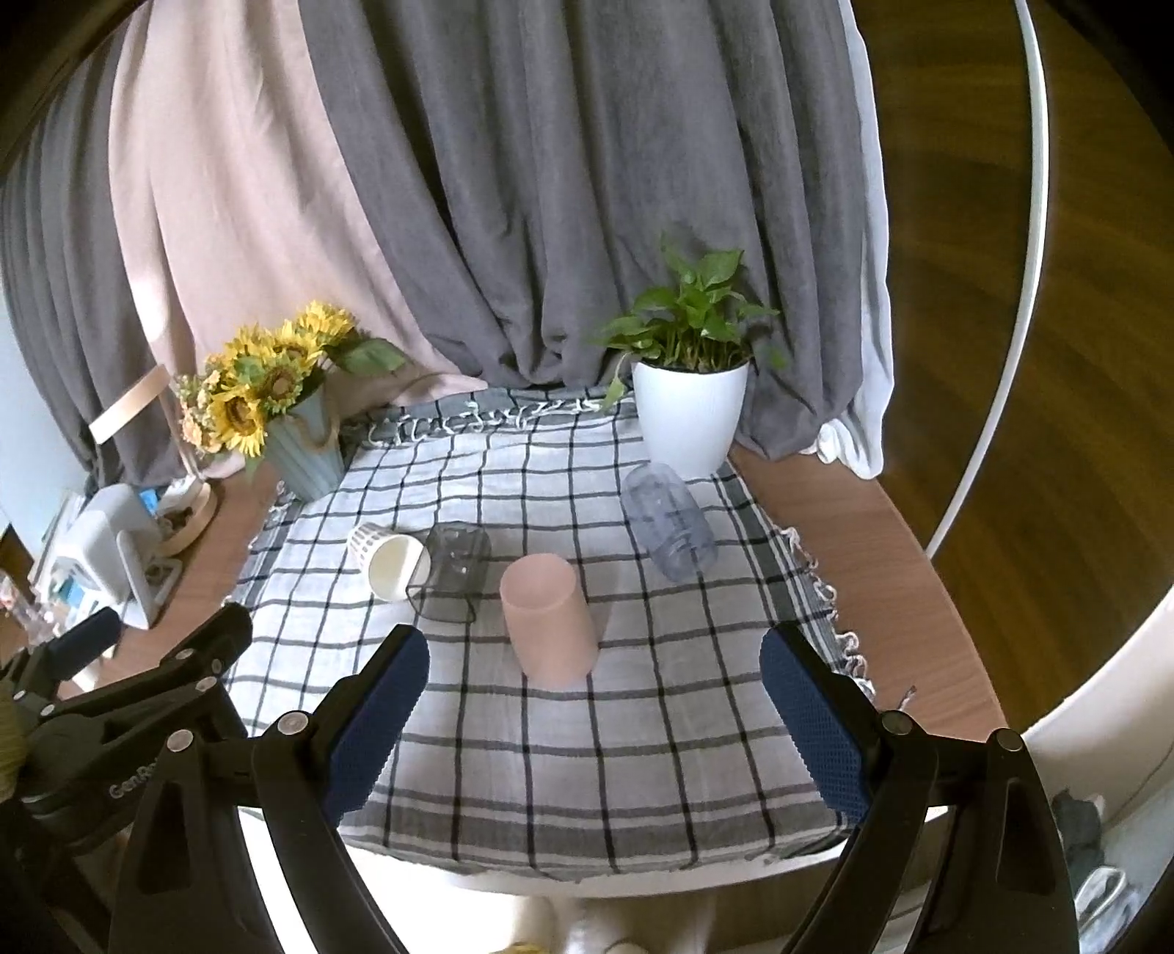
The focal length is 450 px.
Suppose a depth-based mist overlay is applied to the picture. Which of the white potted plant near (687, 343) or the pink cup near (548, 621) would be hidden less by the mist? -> the pink cup
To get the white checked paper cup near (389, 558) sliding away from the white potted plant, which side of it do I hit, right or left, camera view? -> right
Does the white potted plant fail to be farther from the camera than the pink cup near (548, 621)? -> no
